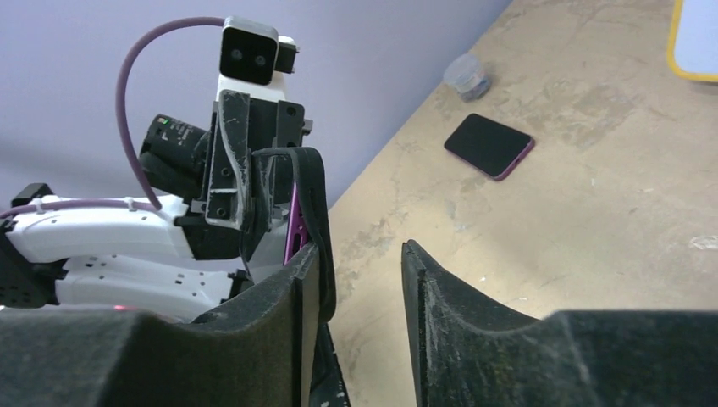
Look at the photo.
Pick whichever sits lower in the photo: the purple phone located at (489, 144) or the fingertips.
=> the fingertips
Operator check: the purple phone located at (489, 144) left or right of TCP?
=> right
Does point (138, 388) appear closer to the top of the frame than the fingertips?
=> no
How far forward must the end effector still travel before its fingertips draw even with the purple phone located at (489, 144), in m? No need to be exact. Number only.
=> 0.30
